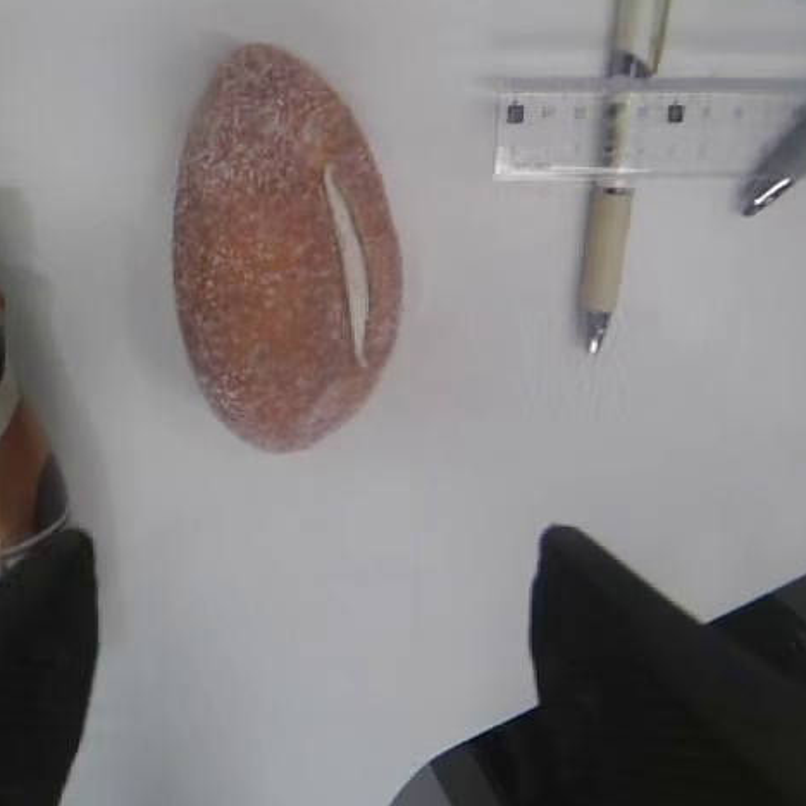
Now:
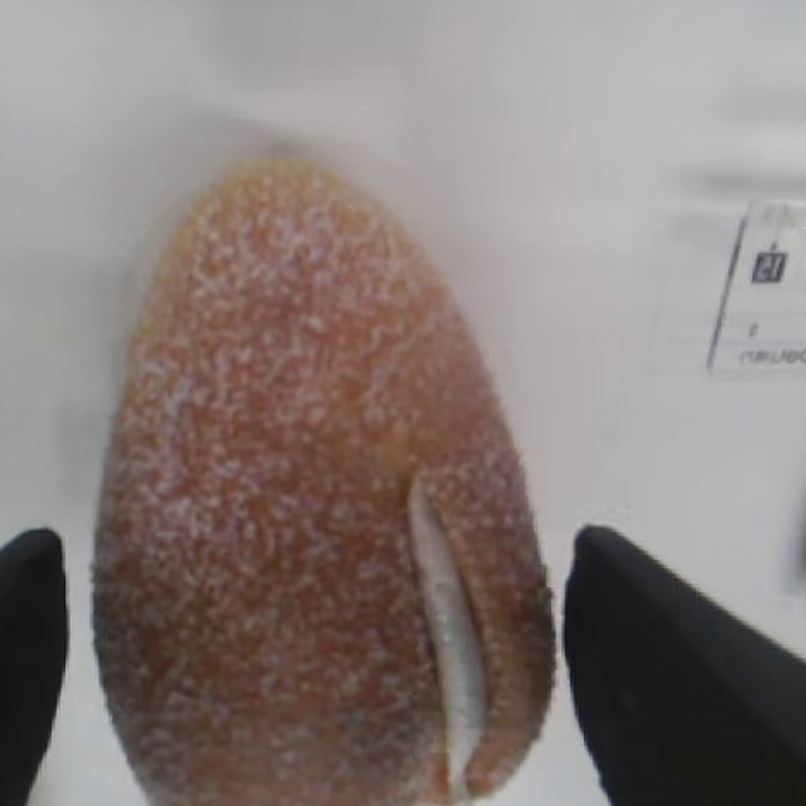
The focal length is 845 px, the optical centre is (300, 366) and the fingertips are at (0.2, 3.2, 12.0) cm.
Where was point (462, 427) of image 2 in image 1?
[347, 143]
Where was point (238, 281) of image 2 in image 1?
[242, 80]
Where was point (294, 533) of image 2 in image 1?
[270, 176]
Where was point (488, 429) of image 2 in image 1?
[360, 147]
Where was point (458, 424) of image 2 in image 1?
[345, 141]
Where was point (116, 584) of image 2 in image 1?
[187, 215]
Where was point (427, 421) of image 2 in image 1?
[331, 138]
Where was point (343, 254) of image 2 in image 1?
[290, 73]
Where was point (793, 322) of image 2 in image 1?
[536, 147]
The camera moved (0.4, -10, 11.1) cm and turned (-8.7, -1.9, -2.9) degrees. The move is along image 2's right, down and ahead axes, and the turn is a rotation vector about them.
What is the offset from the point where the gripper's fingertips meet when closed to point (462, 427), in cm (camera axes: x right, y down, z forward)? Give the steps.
Same point in image 1: (347, 143)
Lens distortion: small
Without the rotation = (347, 143) rotated by (8.7, 1.9, 2.9) degrees = (394, 2)
Shift in y = 2 - 427 = -425 px
Pixels from centre = 2 - 366 = -364 px
Depth = (focal length * move down - pixels from centre * move ahead) / shift = (845 * (-10) - (-364) * 11.1) / (-425) = (-8450 - (-4040.4)) / (-425) = -4409.6 / (-425) = 10.4 cm
Right of the camera = (x - centre x) * depth / focal length = (462 - 300) * 10.4 / 845 = 2.0 cm
Down from the camera = (y - centre y) * depth / focal length = (427 - 366) * 10.4 / 845 = 0.8 cm
From the fingertips = (right, down, depth) - fingertips = (2.0, 0.8, 10.4) - (0.2, 3.2, 12.0) = (1.8, -2.4, -1.6) cm
Between the fingers? no
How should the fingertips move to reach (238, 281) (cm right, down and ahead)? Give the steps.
Same point in image 1: (242, 80)
Lens distortion: small
Without the rotation = (242, 80) rotated by (8.7, 1.9, 2.9) degrees = (286, -73)
Shift in y = -73 - 281 = -354 px
Pixels from centre = -73 - 366 = -439 px
Depth = (focal length * move down - pixels from centre * move ahead) / shift = (845 * (-10) - (-439) * 11.1) / (-354) = (-8450 - (-4872.9)) / (-354) = -3577.1 / (-354) = 10.1 cm
Right of the camera = (x - centre x) * depth / focal length = (238 - 300) * 10.1 / 845 = -0.7 cm
Down from the camera = (y - centre y) * depth / focal length = (281 - 366) * 10.1 / 845 = -1.0 cm
From the fingertips = (right, down, depth) - fingertips = (-0.7, -1.0, 10.1) - (0.2, 3.2, 12.0) = (-0.9, -4.2, -1.9) cm
Between the fingers? no
